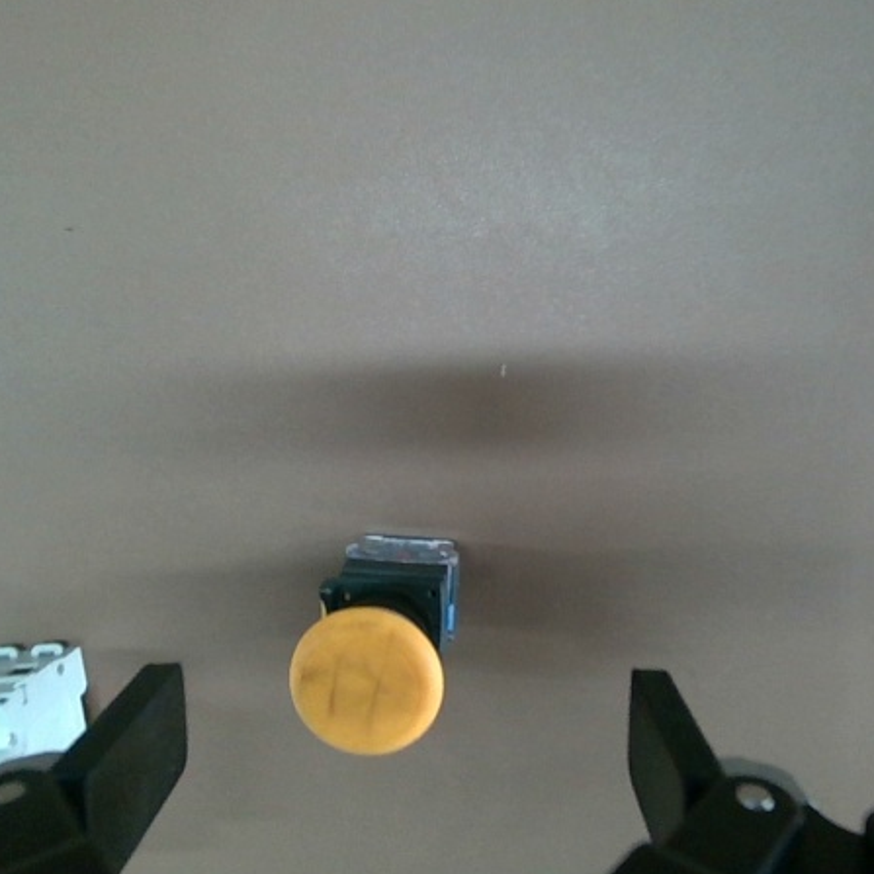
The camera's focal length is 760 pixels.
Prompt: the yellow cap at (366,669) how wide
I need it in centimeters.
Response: approximately 3.9 centimeters

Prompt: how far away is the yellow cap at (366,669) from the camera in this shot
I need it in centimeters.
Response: approximately 18.8 centimeters

